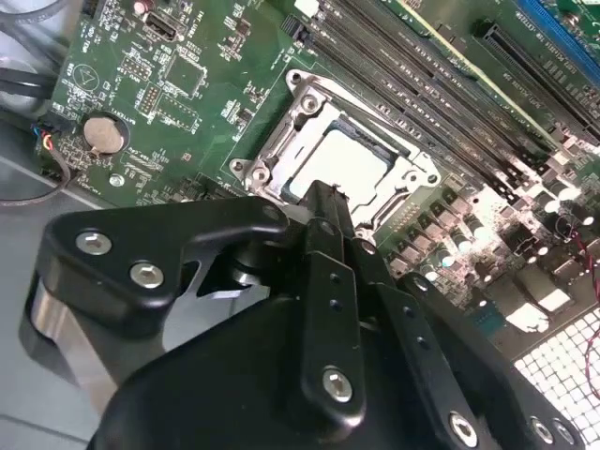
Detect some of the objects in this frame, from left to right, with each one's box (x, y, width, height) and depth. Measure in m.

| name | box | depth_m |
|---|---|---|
| black cable | [0, 80, 52, 19] | 0.193 |
| black cable | [0, 146, 71, 61] | 0.194 |
| black cable | [0, 68, 56, 19] | 0.190 |
| black cable | [0, 22, 62, 51] | 0.186 |
| green computer motherboard | [50, 0, 550, 303] | 0.189 |
| red wire | [573, 232, 27, 167] | 0.205 |

